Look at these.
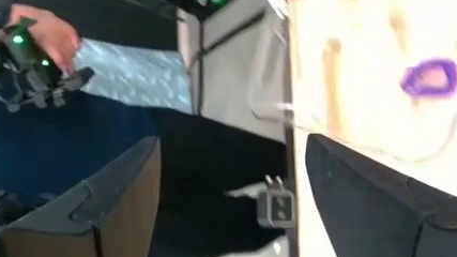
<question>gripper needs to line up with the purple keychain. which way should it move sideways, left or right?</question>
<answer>right</answer>
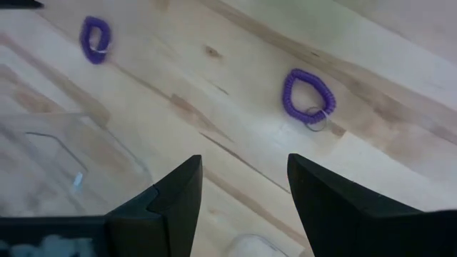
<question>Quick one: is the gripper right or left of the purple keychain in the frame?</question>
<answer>right</answer>
